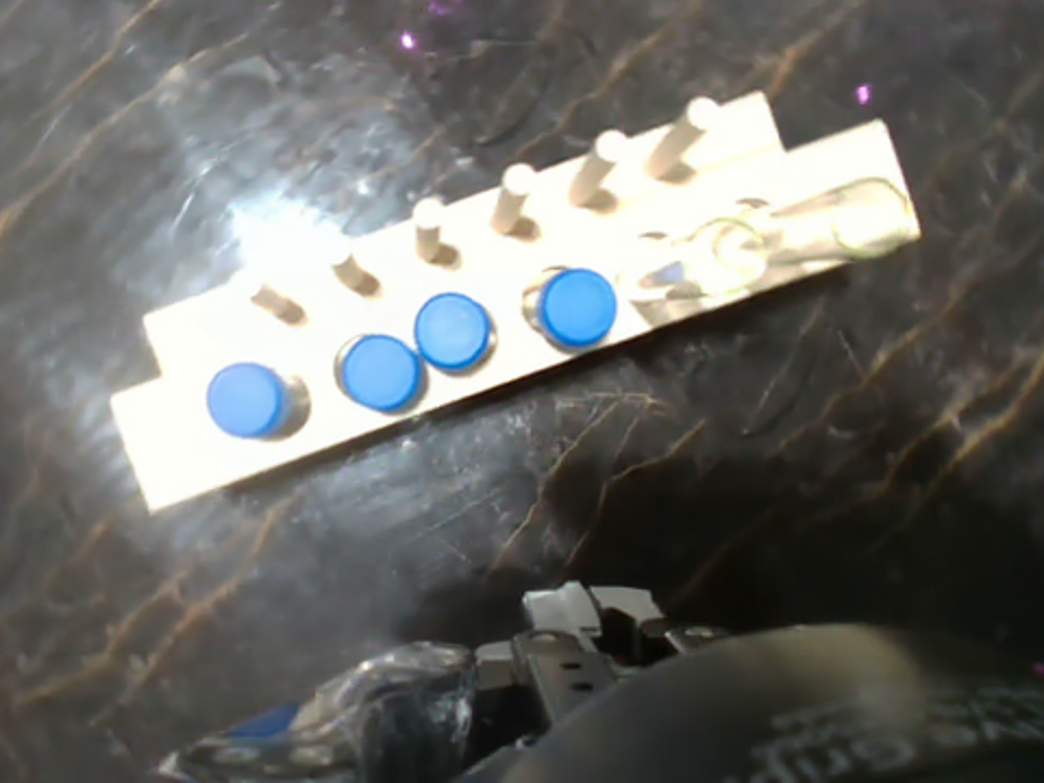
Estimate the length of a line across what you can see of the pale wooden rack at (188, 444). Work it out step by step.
Physical size ≈ 23.8 cm
Opposite edges: (113, 416), (890, 141)
Size in pixels = √((890 - 113)² + (416 - 141)²) = 824 px
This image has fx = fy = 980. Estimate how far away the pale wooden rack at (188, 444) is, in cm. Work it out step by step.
Distance from the camera = focal length × physical size / size in pixels = 980 × 23.8 / 824 = 28.3 cm
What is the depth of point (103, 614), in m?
0.367
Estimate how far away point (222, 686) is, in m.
0.368
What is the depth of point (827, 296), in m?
0.369
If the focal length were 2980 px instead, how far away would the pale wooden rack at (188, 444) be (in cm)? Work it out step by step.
Distance from the camera = focal length × physical size / size in pixels = 2980 × 23.8 / 824 = 86.1 cm
